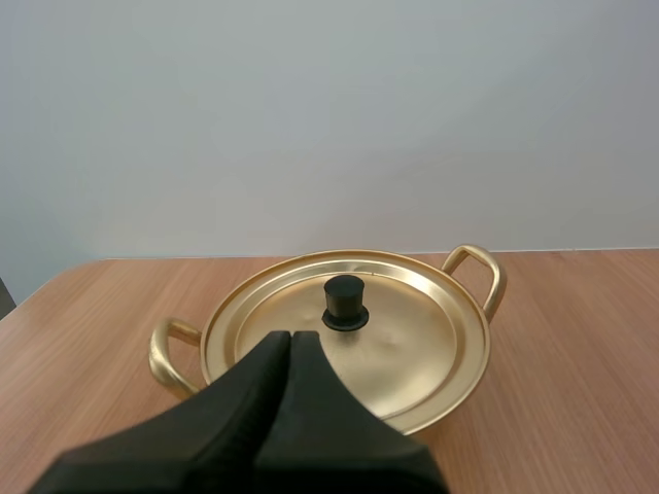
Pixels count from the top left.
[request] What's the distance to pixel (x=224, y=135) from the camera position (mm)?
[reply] roughly 387 mm
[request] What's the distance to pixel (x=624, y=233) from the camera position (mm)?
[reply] roughly 423 mm
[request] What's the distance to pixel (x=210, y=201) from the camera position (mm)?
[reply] roughly 427 mm
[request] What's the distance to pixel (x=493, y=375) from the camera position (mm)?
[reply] roughly 287 mm
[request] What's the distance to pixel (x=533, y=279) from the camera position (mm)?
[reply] roughly 384 mm
